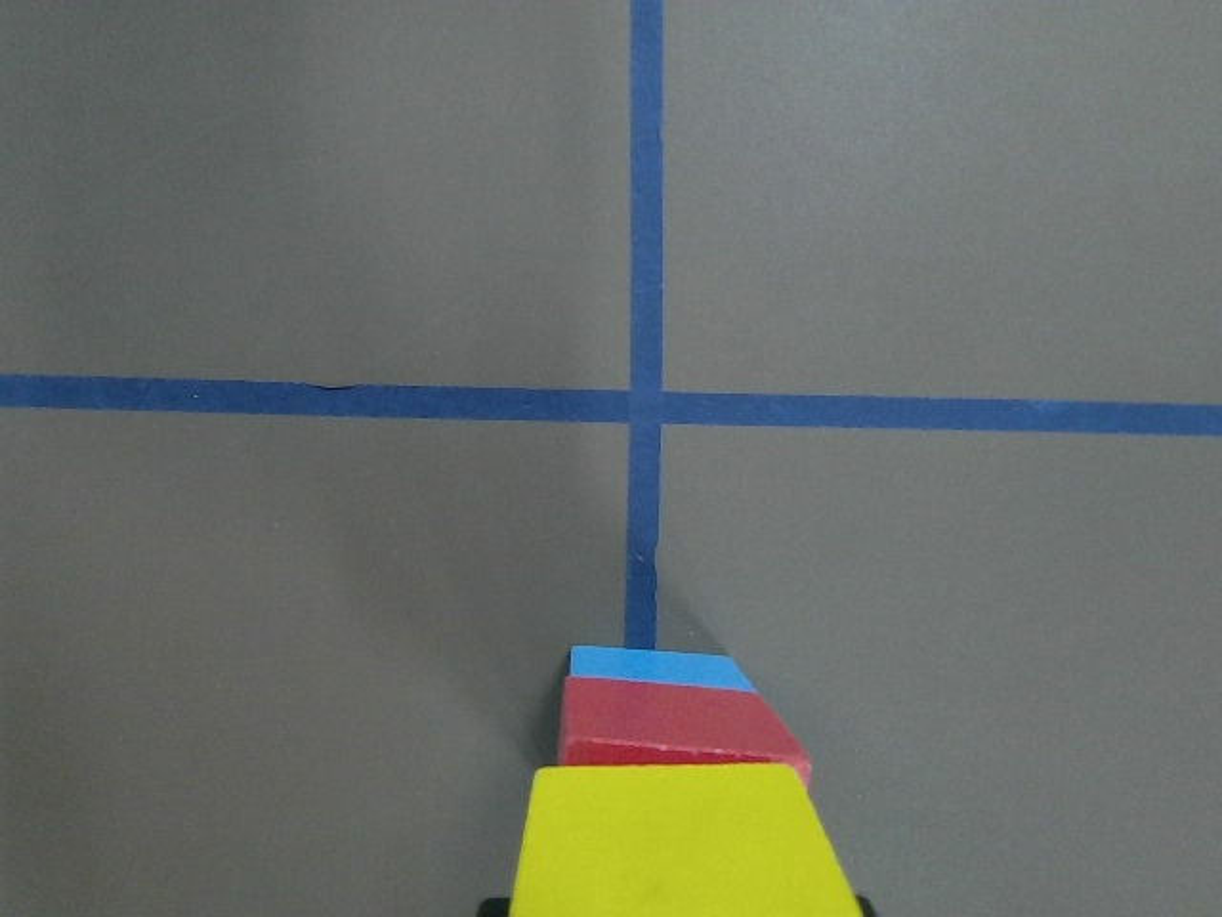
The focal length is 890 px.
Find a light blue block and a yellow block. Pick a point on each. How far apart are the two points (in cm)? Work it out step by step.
Light blue block: pixel (697, 669), depth ~ 25.6 cm
Yellow block: pixel (659, 839), depth ~ 15.1 cm
Offset across the image ~ 1.7 cm
Depth offset = 25.6 - 15.1 = 10.5 cm
Total distance = sqrt(offset across the image**2 + depth offset**2) = sqrt(1.7**2 + 10.5**2) = 10.6 cm
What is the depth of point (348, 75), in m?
0.272
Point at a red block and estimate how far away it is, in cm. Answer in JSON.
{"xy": [617, 721], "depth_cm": 19.7}
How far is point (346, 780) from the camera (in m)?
0.275
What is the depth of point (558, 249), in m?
0.275
